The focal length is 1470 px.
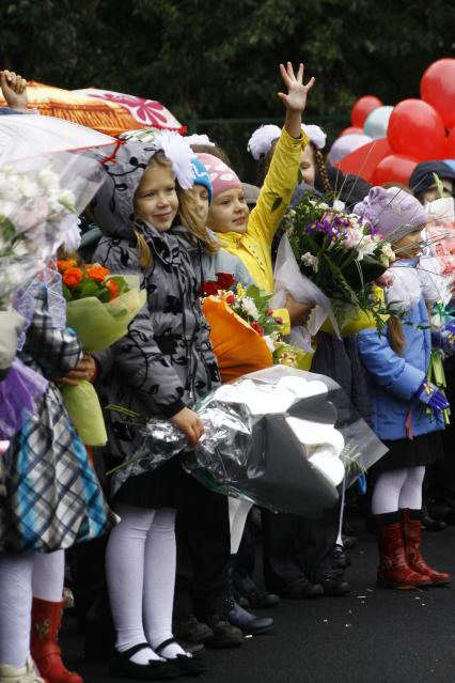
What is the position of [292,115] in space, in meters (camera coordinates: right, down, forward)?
(0.27, -0.93, 6.07)

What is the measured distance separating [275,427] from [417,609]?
1.69 m

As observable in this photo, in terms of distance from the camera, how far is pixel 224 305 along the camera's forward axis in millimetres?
5445

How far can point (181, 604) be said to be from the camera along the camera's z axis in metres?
5.64

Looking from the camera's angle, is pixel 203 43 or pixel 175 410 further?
pixel 203 43

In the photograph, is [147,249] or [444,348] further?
[444,348]

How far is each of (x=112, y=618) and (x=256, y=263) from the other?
5.81 feet

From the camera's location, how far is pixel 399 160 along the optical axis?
420 inches

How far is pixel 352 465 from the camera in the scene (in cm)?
571

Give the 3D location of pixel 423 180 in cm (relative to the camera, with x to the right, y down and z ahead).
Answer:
(121, -99, 907)

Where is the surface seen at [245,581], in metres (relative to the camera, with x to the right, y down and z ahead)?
(0.08, 1.07, 6.52)

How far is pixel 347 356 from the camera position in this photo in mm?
6949

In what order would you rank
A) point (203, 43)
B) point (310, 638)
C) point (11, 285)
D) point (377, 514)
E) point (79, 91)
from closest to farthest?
point (11, 285) < point (310, 638) < point (377, 514) < point (79, 91) < point (203, 43)

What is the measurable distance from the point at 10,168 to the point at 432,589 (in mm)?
3487

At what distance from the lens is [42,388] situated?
4.36 meters

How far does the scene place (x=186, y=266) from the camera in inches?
210

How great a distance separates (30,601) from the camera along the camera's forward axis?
4.46 meters

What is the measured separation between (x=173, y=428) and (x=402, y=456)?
2.09 metres

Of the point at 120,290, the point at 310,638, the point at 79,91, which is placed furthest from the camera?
the point at 79,91

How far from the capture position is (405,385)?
684cm

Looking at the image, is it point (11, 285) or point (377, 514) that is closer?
point (11, 285)

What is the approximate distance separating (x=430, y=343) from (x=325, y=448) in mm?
2154

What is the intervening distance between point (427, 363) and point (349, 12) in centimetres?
1310
